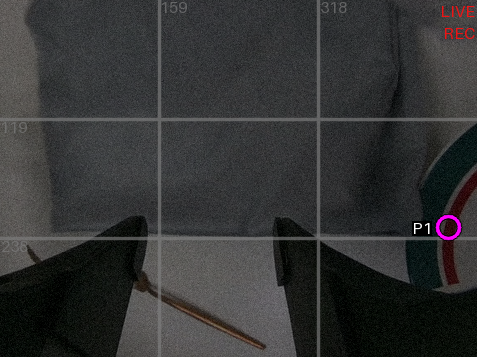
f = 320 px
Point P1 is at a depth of one hundred ninety-five millimetres.
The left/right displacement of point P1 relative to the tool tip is one hundred forty-five millimetres to the right.
